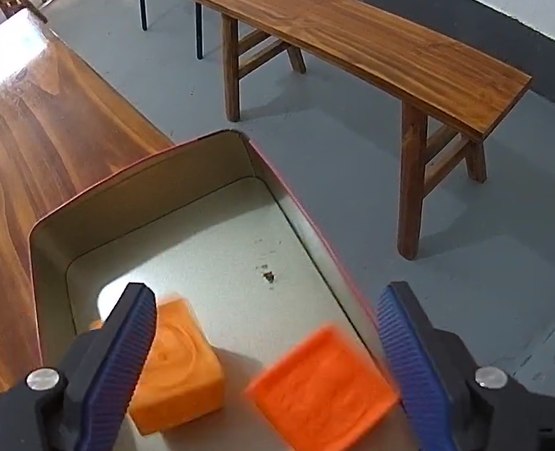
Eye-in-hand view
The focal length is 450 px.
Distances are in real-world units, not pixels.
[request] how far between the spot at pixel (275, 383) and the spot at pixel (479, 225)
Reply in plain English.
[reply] Looks like 1.041 m.
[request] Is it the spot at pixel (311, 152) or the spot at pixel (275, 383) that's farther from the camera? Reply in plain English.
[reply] The spot at pixel (311, 152).
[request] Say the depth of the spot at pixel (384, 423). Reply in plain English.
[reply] Close to 0.224 m.
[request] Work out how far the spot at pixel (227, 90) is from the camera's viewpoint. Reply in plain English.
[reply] Estimated at 1.428 m.
